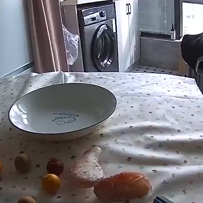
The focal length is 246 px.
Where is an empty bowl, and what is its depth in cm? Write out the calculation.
Location: (62, 110)
Edge pixels: (8, 114), (115, 109)
Size in the image = √((115 - 8)² + (114 - 109)²) = 107 px
True size ≈ 20.3 cm
Depth = focal length · true size / size in the image = 246 · 20.3 / 107 = 46.7 cm
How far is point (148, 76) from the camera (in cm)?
65.7
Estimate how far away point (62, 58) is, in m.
1.571
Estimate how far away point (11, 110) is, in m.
0.473
